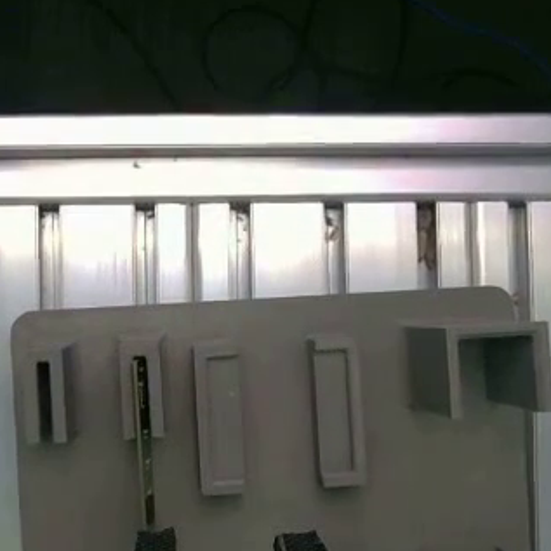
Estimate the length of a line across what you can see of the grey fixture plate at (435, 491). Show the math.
Real span ≈ 20.8 cm
Edge pixels: (21, 514), (527, 487)
Apparent span = sqrt((527 - 21)^2 + (514 - 487)^2) = 507 px
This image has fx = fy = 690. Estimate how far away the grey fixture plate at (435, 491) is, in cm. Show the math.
Depth = focal length * real span / apparent span = 690 * 20.8 / 507 = 28.3 cm
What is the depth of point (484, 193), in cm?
29.3
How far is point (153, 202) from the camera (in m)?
0.289
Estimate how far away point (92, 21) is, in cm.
112.1
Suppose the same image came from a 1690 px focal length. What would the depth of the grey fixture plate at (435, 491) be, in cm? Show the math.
Depth = focal length * real span / apparent span = 1690 * 20.8 / 507 = 69.3 cm
